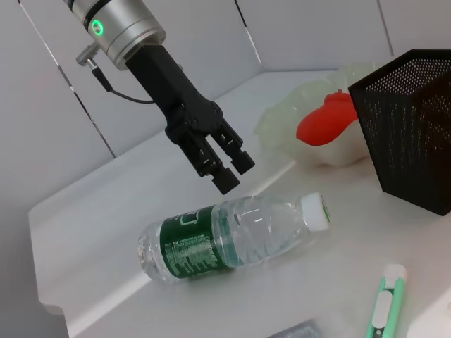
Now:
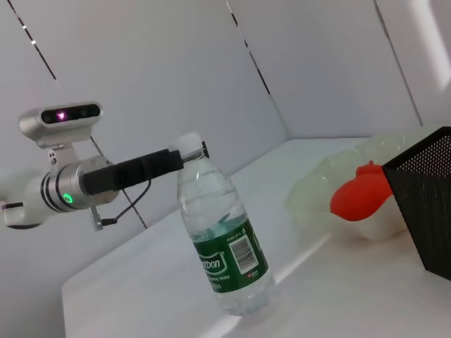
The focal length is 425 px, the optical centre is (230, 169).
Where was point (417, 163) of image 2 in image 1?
[383, 86]
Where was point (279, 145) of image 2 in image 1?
[252, 78]
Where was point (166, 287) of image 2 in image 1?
[133, 211]
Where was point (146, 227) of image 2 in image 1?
[114, 157]
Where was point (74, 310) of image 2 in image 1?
[40, 233]
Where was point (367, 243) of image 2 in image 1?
[330, 168]
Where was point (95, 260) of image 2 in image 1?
[62, 187]
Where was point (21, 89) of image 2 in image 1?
out of view
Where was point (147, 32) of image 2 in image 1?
out of view
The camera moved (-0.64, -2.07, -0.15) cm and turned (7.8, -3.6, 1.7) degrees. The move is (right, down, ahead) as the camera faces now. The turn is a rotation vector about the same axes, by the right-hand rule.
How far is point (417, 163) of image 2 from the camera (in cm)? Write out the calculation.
In image 1: (383, 86)
Lens distortion: small
Without the rotation = (383, 86) rotated by (-7.8, 3.6, -1.7) degrees = (409, 139)
Shift in y = 139 - 163 = -24 px
Pixels from centre = 139 - 169 = -30 px
Depth = (focal length * move down - pixels from centre * move ahead) / shift = (425 * (-2.07) - (-30) * (-0.15)) / (-24) = (-879.75 - 4.5) / (-24) = -884.25 / (-24) = 36.8 cm
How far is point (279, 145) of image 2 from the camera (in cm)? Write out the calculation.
In image 1: (252, 78)
Lens distortion: small
Without the rotation = (252, 78) rotated by (-7.8, 3.6, -1.7) degrees = (276, 136)
Shift in y = 136 - 145 = -9 px, too small to triangulate
Depth by eye ≈ 103.7 cm
